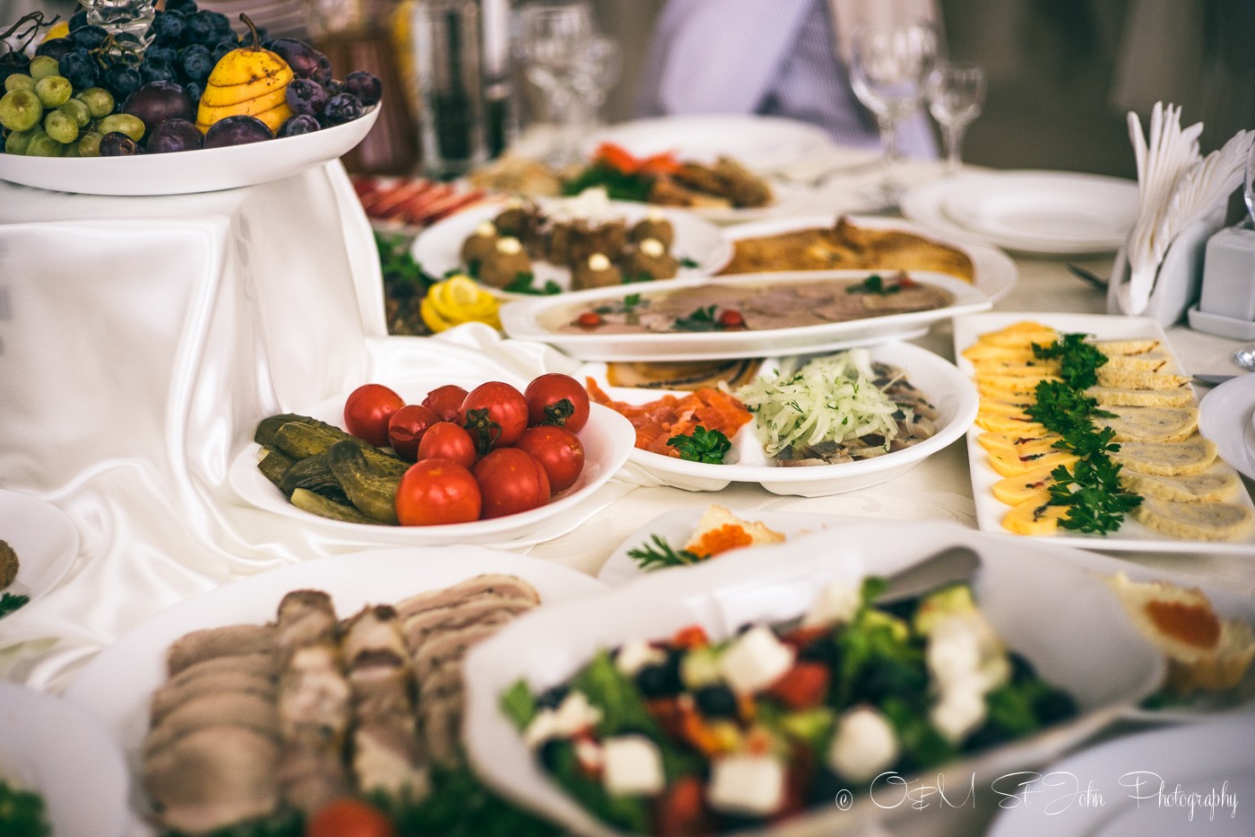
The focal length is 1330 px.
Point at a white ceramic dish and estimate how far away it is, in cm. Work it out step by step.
Location: (257, 604)
Opposite edges: (65, 693), (596, 580)
Apparent size = sqrt((596 - 65)^2 + (693 - 580)^2) = 543 px
Real size: about 28.7 cm
Depth = focal length * real size / apparent size = 1330 * 28.7 / 543 = 70.3 cm
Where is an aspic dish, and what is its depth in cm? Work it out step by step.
Location: (738, 316)
Opposite edges: (505, 331), (987, 300)
Apparent size = sqrt((987 - 505)^2 + (331 - 300)^2) = 483 px
Real size: about 35.1 cm
Depth = focal length * real size / apparent size = 1330 * 35.1 / 483 = 96.7 cm
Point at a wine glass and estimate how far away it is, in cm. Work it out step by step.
Location: (891, 84)
Opposite edges: (884, 204), (896, 25)
Apparent size = sqrt((896 - 884)^2 + (204 - 25)^2) = 179 px
Real size: about 17.4 cm
Depth = focal length * real size / apparent size = 1330 * 17.4 / 179 = 129.3 cm
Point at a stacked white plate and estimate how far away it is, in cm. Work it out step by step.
Location: (1028, 209)
Opposite edges: (903, 204), (1136, 213)
Apparent size = sqrt((1136 - 903)^2 + (213 - 204)^2) = 233 px
Real size: about 22.2 cm
Depth = focal length * real size / apparent size = 1330 * 22.2 / 233 = 126.7 cm
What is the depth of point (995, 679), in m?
0.596
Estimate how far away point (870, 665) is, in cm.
59.9
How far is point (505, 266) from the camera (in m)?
1.095
